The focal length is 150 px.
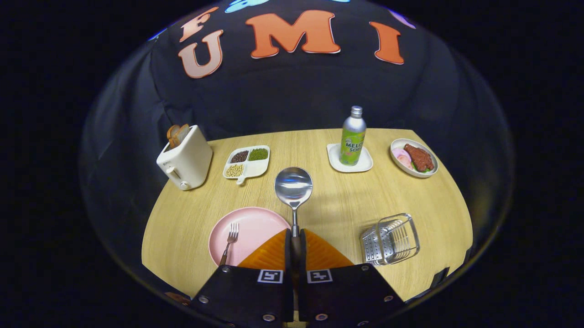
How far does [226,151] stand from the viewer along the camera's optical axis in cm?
58.7

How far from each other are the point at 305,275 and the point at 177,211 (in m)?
0.511

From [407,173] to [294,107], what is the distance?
545mm

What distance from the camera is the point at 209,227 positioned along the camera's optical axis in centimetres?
32.9

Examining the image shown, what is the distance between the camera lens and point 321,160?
1.570 ft

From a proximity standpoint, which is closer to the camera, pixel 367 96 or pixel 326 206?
pixel 326 206

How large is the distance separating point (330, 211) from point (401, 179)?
24.8 centimetres

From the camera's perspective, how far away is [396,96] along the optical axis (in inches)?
19.28

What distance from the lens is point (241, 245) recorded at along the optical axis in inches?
11.28

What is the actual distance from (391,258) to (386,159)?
1.154 ft

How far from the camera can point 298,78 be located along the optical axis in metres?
0.496

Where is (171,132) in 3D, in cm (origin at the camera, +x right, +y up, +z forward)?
(-40.9, 14.3, 35.2)

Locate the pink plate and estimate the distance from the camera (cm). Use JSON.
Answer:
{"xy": [255, 227], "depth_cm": 32.0}

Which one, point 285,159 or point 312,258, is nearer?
point 312,258

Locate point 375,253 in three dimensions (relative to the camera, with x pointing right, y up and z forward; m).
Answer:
(0.161, -0.194, 0.222)

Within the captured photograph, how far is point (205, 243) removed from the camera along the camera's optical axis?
0.292 meters

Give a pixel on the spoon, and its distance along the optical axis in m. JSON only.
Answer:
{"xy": [294, 187], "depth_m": 0.153}

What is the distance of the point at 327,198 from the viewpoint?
14.55 inches

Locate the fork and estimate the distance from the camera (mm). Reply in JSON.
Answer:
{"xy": [231, 239], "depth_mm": 293}

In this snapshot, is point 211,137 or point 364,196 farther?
point 211,137
